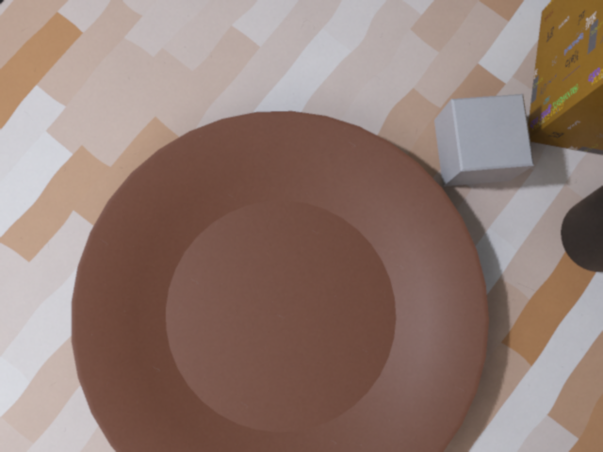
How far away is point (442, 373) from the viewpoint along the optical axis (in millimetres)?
456

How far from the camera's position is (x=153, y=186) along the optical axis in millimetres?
459

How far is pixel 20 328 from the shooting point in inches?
18.07

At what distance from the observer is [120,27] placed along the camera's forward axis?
0.493 meters

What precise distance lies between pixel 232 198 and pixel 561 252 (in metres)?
0.214

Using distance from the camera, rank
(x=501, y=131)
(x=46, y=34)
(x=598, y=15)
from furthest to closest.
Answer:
(x=46, y=34) > (x=501, y=131) > (x=598, y=15)

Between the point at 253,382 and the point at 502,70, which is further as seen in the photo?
the point at 502,70

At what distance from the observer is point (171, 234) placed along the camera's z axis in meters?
0.466

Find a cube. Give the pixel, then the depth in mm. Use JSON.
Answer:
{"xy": [483, 139], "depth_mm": 451}

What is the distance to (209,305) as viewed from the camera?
46.5 cm

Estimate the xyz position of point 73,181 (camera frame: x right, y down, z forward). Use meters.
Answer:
(-0.143, -0.028, 0.475)

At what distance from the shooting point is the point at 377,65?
1.644ft

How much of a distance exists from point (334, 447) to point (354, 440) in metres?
0.013

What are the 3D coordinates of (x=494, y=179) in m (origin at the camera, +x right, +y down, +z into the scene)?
(0.123, -0.030, 0.483)

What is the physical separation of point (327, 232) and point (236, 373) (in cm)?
10.4

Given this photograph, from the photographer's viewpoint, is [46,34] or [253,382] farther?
[46,34]

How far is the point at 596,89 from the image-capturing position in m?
0.399

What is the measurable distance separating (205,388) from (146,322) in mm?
54
